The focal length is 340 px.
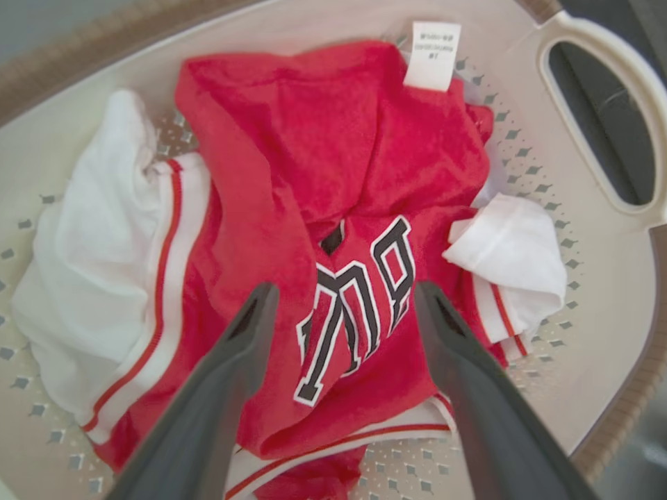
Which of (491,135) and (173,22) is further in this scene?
(491,135)

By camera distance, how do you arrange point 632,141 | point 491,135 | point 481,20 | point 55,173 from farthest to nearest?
point 632,141 > point 491,135 > point 481,20 > point 55,173

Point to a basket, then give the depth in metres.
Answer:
(609, 264), 0.179 metres

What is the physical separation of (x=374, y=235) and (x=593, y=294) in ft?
0.430

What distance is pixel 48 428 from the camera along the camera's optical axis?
0.421ft

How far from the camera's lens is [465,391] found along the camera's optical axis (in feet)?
0.224

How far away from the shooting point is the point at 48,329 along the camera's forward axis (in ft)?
0.456

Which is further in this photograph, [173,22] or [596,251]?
[596,251]

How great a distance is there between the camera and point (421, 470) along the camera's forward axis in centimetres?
16.9

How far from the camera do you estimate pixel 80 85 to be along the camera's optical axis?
0.395 feet

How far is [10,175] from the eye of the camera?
12.4 cm

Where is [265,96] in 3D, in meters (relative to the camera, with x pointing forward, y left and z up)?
(0.147, 0.029, 0.066)

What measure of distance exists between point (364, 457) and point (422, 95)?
20.0cm

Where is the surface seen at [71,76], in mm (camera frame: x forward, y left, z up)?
(116, 91, 60)

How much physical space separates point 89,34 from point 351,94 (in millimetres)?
103

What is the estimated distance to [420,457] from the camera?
174 mm

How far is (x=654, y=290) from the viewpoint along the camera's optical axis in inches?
6.30

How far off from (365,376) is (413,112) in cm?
13.8

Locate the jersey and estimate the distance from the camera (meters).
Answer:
(324, 138), 0.155 meters
